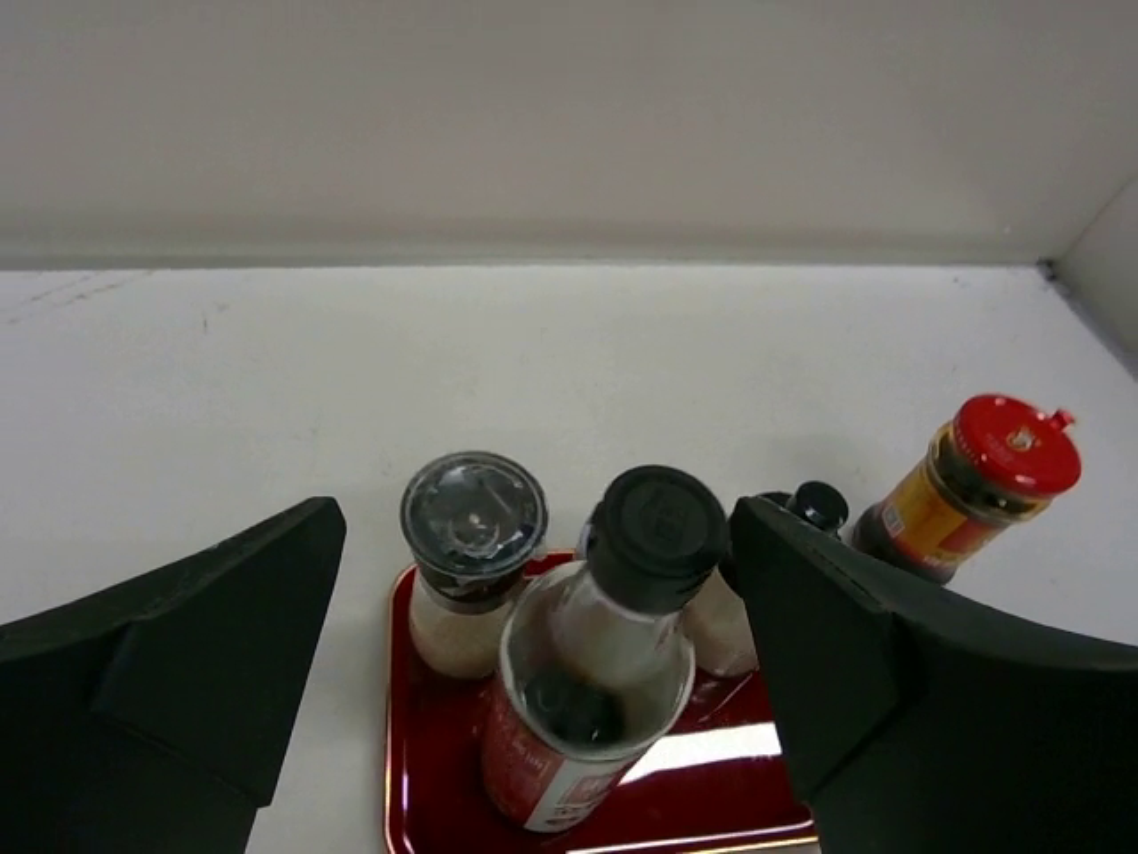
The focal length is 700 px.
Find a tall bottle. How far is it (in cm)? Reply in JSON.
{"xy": [594, 657], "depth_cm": 19.6}
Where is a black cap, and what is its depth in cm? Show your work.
Location: (662, 523)
Edge pixels: (613, 600), (694, 478)
Apparent span = sqrt((694 - 613)^2 + (600 - 478)^2) = 146 px
Actual span ≈ 3.4 cm
Depth = focal length * actual span / apparent span = 700 * 3.4 / 146 = 16.3 cm
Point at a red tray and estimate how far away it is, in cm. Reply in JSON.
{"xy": [708, 790], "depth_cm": 36.2}
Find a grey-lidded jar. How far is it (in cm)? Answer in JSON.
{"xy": [472, 515], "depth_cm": 29.1}
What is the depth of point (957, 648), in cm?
6.8
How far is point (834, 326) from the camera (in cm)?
61.2
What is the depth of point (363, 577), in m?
0.411
